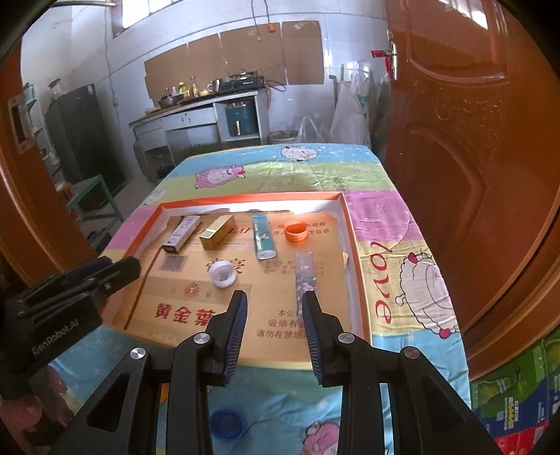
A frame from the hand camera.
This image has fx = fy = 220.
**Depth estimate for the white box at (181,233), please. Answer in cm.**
29.1

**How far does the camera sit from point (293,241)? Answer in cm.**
27.3

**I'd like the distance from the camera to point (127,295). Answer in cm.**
22.7

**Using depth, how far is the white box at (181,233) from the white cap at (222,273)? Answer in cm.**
10.9

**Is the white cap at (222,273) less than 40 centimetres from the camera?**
Yes.

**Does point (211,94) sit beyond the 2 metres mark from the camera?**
No.

